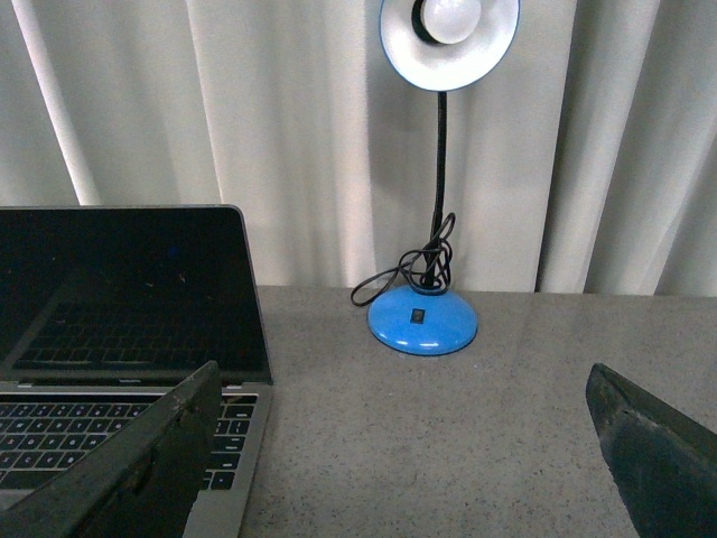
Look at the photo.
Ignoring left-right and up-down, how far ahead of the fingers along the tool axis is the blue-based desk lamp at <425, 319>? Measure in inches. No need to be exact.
approx. 14in

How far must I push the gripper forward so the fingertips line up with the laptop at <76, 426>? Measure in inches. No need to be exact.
approx. 9in

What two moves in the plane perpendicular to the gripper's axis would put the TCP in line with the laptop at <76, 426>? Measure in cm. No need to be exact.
28cm left; 27cm down

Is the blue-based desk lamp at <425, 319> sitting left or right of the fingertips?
right

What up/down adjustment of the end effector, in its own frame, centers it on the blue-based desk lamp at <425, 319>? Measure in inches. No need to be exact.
10in down

